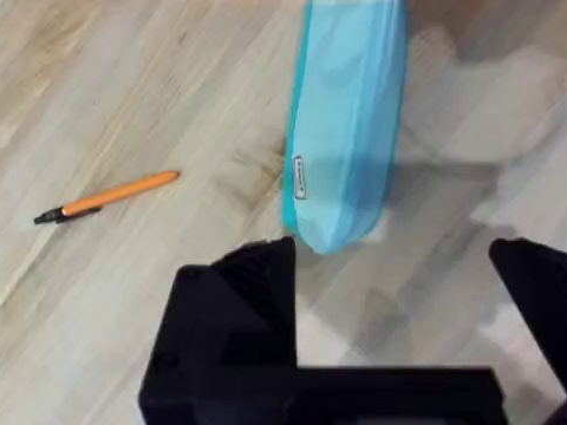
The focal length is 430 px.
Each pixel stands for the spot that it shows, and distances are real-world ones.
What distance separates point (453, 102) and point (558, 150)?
0.088m

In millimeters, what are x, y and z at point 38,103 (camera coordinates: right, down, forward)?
(-231, -103, 414)

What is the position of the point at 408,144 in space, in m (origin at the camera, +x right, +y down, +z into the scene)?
(0.102, -0.056, 0.350)

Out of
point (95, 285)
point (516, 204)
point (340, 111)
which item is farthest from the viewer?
point (95, 285)

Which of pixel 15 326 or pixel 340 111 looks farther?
pixel 15 326

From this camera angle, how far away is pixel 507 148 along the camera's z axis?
1.100 ft

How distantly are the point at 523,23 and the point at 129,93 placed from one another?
337mm

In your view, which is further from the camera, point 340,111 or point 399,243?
point 399,243

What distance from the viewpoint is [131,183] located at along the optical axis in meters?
0.389

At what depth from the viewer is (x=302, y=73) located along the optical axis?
33.6 centimetres

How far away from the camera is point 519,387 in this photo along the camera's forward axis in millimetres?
332

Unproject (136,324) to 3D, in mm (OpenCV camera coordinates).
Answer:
(-133, 101, 394)

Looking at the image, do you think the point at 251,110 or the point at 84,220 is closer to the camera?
the point at 251,110

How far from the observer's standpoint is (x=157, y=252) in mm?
390

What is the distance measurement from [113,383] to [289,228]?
218 millimetres

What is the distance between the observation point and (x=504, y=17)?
33.6 cm

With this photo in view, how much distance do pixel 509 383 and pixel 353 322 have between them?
0.426 ft

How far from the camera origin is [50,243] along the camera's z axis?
411 mm

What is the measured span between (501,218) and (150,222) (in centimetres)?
29.8

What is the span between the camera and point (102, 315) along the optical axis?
0.400 meters

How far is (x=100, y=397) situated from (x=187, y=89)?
0.292m

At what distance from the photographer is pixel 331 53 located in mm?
277

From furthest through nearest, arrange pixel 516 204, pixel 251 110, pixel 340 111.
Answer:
1. pixel 251 110
2. pixel 516 204
3. pixel 340 111
